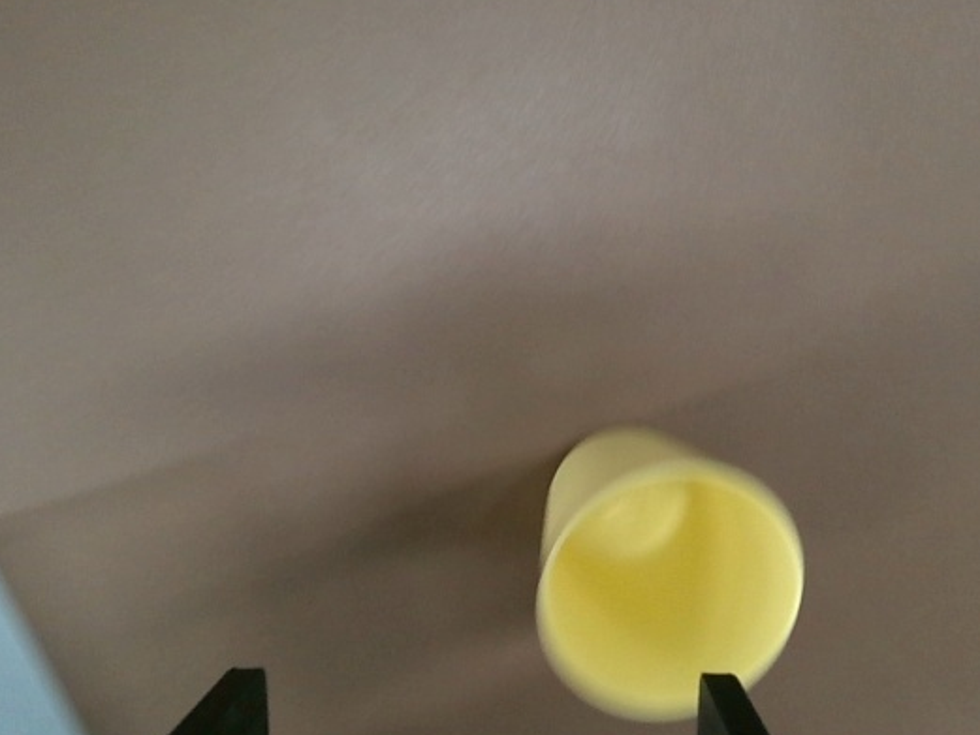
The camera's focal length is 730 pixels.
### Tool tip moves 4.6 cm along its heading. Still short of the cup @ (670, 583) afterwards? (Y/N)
Y

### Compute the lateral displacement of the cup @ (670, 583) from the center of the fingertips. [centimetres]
From here, 6.2 cm to the right.

